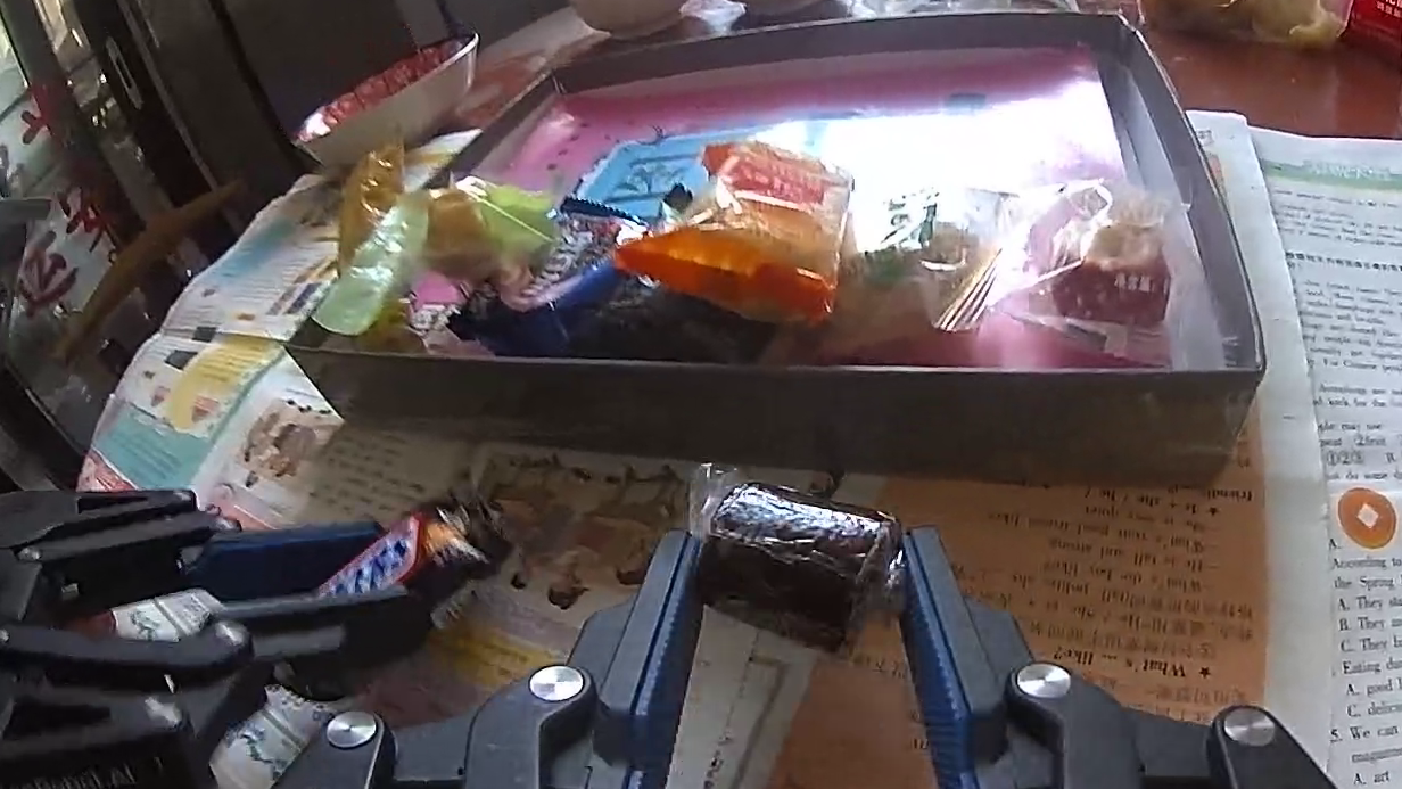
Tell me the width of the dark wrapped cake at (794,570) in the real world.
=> 3.1 centimeters
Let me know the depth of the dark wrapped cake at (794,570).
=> 10.9 centimeters
